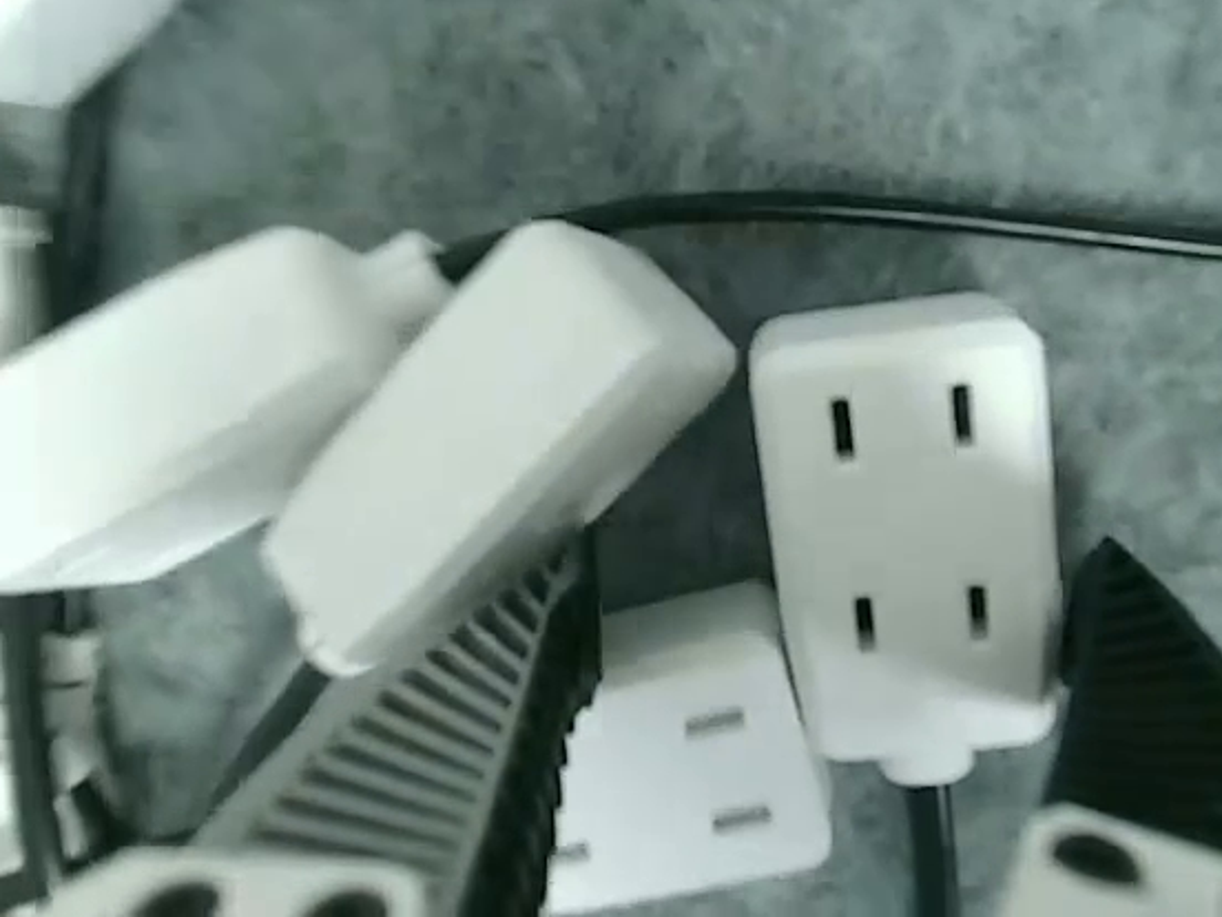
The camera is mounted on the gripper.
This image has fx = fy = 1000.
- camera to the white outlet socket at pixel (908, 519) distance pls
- 106mm
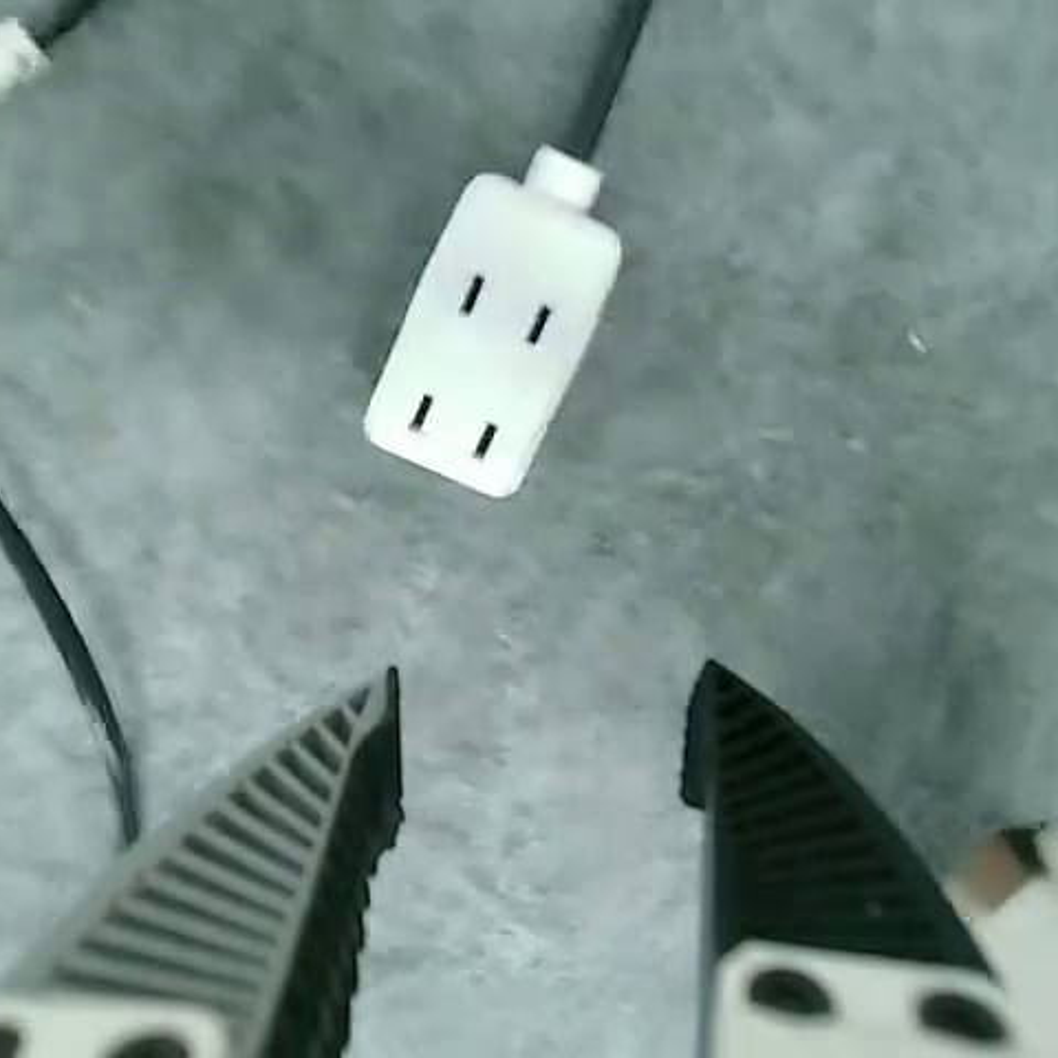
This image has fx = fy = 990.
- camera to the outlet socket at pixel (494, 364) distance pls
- 171mm
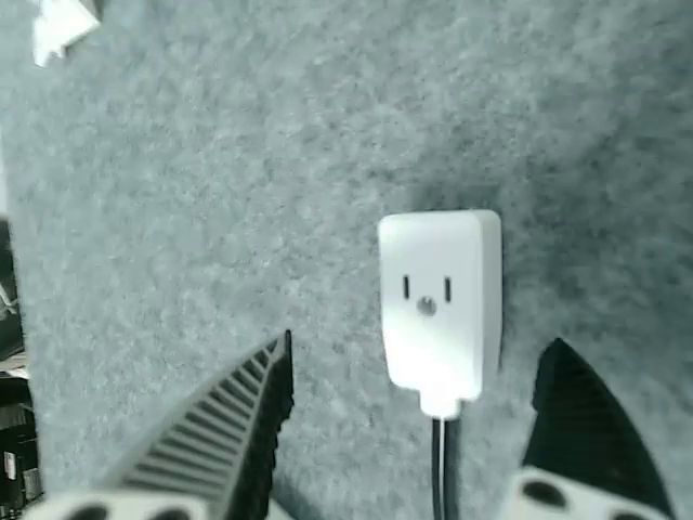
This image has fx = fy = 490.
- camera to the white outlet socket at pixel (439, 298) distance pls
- 137mm
